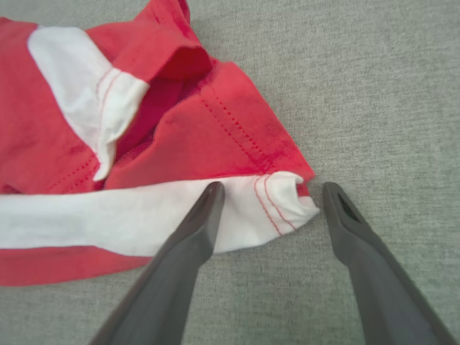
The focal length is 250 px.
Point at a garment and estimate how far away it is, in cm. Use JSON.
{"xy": [17, 114], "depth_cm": 10.0}
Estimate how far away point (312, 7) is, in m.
0.132
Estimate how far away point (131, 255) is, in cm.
10.3
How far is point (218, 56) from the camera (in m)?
0.138
